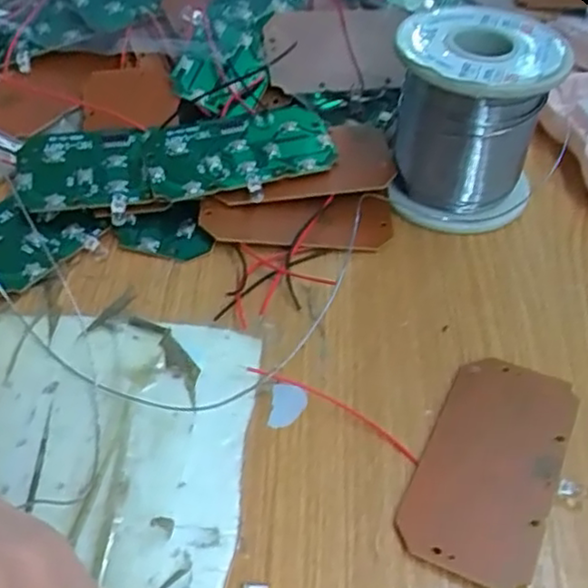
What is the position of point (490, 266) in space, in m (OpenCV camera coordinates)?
(0.075, -0.010, 0.262)

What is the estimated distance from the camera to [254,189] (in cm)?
26.8

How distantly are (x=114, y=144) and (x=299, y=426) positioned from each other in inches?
5.52

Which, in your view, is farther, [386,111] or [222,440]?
[386,111]

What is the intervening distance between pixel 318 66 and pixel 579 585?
8.74 inches

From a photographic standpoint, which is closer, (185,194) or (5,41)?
(185,194)

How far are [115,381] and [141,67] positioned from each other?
15.7cm

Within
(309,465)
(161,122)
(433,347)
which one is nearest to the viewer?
(309,465)

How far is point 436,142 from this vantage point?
0.861 ft

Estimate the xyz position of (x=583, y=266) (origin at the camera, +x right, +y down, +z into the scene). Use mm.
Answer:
(111, -11, 263)

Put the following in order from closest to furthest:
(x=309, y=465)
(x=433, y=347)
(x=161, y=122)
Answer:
(x=309, y=465)
(x=433, y=347)
(x=161, y=122)

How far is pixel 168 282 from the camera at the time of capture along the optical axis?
256 mm

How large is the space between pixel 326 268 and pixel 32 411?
0.376 feet

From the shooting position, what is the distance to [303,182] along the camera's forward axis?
27.4 cm

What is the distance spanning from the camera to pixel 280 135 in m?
0.28

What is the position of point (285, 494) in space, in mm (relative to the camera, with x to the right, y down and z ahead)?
(-2, 58, 198)

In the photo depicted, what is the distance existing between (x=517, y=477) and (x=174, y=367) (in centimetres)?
11.0

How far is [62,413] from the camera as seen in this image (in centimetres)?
21.2

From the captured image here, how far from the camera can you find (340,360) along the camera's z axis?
0.751 feet

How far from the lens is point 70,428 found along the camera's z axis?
208 mm

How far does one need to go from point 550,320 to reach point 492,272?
0.03 meters

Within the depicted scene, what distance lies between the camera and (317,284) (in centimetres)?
24.9

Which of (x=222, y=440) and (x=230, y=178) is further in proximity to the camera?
(x=230, y=178)
